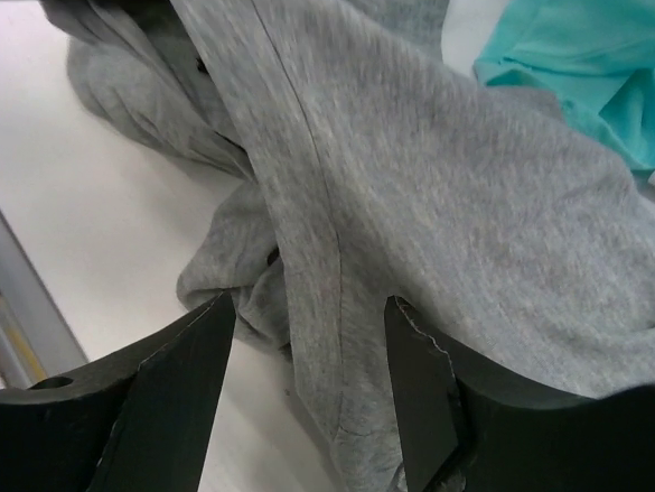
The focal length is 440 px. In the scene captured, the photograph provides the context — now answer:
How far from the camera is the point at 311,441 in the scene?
0.659ft

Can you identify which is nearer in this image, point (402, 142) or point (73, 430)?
point (73, 430)

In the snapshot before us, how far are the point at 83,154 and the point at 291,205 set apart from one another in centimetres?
20.8

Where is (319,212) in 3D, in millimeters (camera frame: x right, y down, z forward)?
(-3, -11, 143)

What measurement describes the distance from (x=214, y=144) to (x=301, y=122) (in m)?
0.12

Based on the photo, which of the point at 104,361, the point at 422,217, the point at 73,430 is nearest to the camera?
the point at 73,430

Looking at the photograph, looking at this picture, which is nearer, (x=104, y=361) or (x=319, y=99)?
(x=104, y=361)

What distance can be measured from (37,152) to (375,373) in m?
0.26

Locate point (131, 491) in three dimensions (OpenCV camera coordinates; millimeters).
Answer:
(-33, 41, 72)

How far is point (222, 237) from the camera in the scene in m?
0.24

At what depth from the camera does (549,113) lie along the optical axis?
21.3 cm

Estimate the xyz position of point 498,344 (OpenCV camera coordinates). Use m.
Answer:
(0.059, 0.034, 0.149)

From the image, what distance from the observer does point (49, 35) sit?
33.7cm

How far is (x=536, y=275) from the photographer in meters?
0.17

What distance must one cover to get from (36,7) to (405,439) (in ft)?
1.40

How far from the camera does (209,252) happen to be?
0.762 ft

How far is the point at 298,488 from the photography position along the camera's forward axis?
192 mm

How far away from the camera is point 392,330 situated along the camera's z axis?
5.27 inches

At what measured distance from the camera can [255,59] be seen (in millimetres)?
131

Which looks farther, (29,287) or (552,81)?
(552,81)

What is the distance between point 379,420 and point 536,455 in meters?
0.12

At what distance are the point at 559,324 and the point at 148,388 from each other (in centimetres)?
14.8

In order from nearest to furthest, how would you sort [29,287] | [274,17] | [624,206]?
[274,17]
[624,206]
[29,287]
